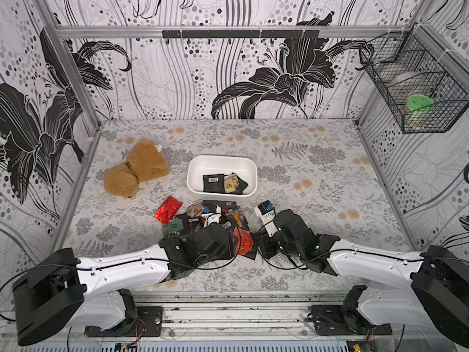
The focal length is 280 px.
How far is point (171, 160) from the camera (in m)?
1.108
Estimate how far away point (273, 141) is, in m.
1.166
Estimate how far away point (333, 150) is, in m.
1.139
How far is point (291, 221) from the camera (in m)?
0.665
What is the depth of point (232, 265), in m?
0.848
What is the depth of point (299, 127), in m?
1.218
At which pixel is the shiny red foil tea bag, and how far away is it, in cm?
(166, 211), 94.3 cm
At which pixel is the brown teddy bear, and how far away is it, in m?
(146, 161), 0.971 m
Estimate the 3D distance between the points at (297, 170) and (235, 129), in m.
0.319
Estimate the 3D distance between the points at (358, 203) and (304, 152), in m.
0.271
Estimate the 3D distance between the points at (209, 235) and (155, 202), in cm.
42.6
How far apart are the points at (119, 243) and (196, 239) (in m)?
0.405
